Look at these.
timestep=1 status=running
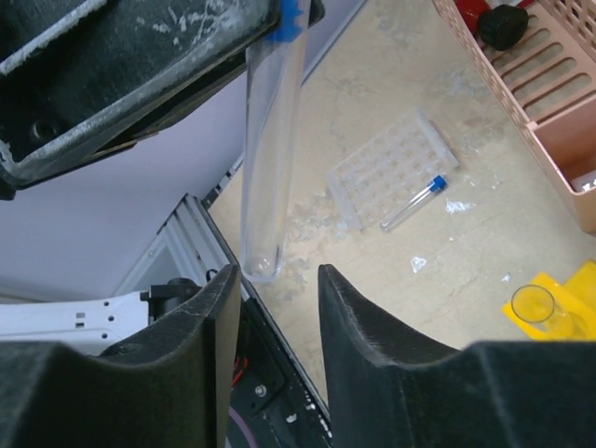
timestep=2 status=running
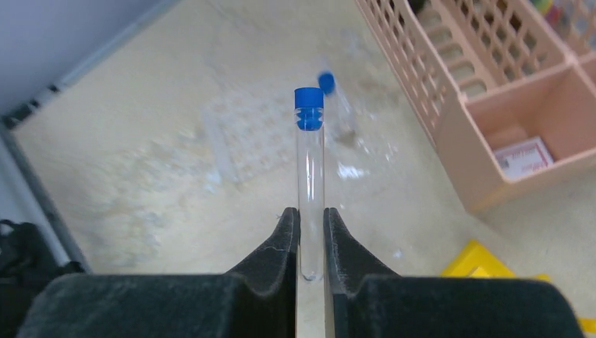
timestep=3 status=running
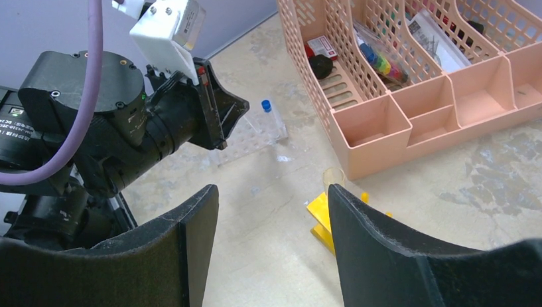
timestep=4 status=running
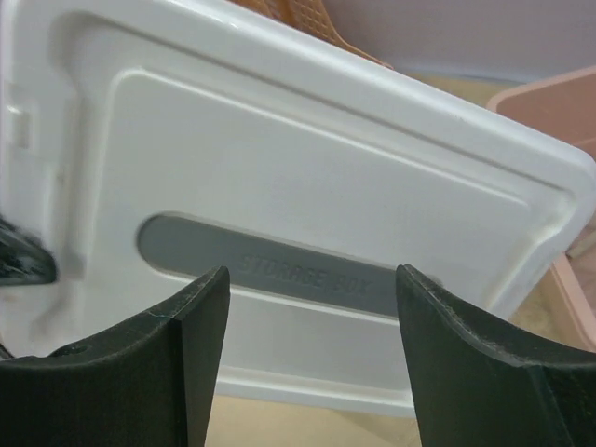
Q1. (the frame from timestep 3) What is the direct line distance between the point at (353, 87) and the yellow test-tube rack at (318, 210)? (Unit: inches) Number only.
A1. 11.1

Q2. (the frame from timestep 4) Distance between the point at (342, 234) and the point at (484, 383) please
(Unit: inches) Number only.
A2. 5.2

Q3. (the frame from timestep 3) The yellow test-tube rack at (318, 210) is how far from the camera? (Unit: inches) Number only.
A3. 12.5

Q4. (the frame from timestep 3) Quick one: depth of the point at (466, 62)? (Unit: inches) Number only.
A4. 16.5

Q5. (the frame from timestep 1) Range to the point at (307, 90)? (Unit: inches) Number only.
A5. 24.4

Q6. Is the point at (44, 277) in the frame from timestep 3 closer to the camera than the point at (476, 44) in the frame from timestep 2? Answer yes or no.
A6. yes

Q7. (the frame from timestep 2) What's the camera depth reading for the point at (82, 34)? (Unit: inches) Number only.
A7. 18.2

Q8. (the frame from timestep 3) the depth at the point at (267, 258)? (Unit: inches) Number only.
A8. 15.5

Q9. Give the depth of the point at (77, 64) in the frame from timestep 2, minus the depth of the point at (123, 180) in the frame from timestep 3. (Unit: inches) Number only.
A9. 8.6

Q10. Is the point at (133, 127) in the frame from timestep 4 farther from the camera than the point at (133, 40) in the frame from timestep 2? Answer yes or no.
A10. no

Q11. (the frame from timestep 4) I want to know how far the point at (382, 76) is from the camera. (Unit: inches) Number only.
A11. 6.3

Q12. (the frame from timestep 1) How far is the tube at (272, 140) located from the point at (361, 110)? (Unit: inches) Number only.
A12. 18.5

